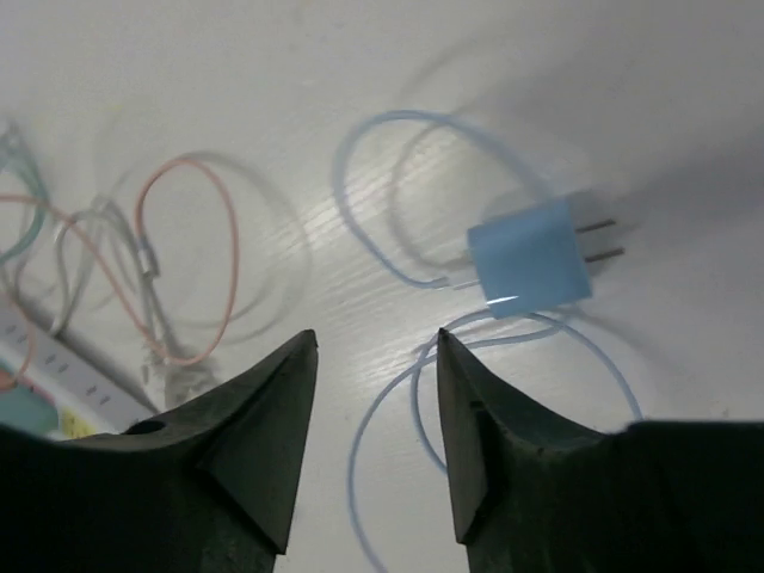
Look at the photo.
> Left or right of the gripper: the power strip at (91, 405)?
left
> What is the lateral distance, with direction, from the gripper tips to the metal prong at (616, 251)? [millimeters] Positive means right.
+101
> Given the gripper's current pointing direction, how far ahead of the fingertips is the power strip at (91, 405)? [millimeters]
62
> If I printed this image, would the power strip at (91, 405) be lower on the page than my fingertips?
yes
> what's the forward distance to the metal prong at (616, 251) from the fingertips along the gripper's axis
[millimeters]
58
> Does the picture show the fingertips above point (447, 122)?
no
